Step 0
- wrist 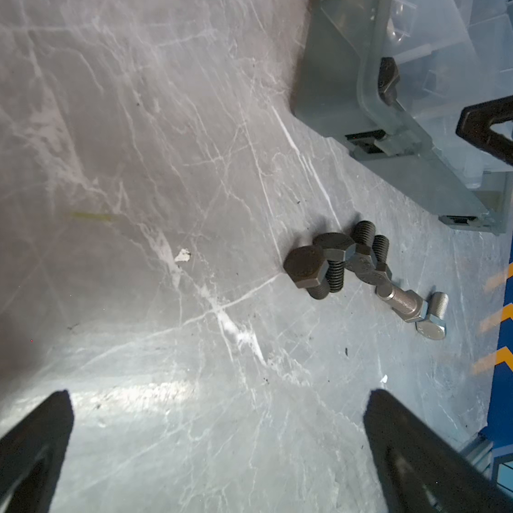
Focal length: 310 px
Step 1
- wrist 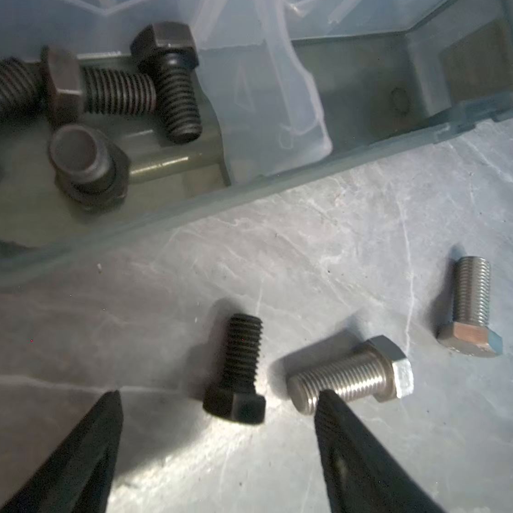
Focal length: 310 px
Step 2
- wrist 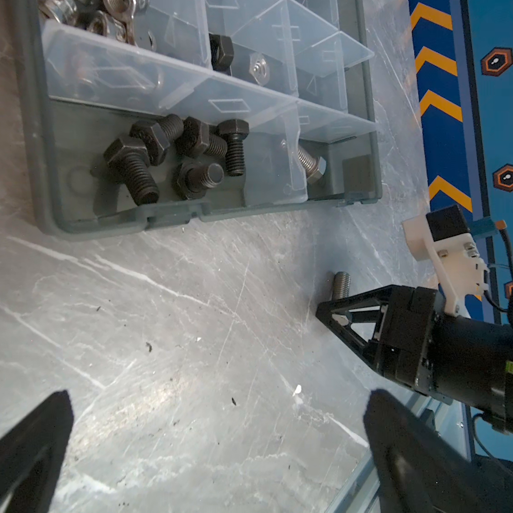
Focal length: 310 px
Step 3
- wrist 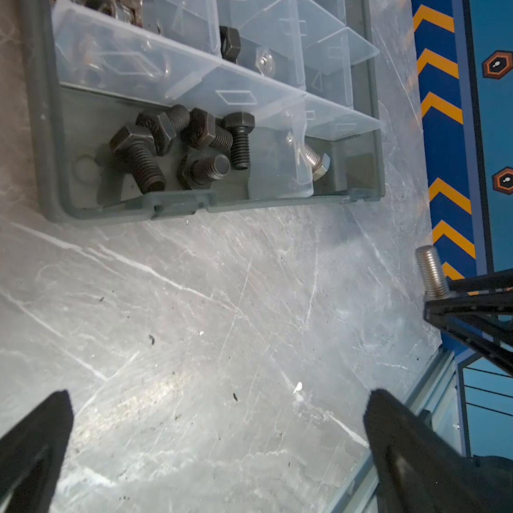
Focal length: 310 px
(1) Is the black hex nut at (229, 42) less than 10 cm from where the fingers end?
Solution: No.
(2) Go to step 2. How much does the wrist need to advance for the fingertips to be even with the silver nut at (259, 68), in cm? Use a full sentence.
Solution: Measured along the approach axis, the fingertips are short of the silver nut at (259, 68) by 18.0 cm.
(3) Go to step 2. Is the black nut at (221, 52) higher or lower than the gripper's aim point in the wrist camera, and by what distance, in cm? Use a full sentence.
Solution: Looking through the wrist camera, the vertical separation between the gripper's forward line and the black nut at (221, 52) is 9.7 cm up.
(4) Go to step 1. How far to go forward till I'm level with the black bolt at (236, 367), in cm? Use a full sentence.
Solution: The along-axis distance from the fingertips to the black bolt at (236, 367) works out to 1.8 cm.
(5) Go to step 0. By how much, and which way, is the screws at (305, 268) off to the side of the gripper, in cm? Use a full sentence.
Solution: The TCP must translate sideways to align with the screws at (305, 268), by 4.9 cm to the right.
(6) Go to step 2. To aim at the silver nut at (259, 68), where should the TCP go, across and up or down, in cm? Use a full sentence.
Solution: To face the silver nut at (259, 68) head-on, the hand should translate 3.1 cm to the right and 8.7 cm up.
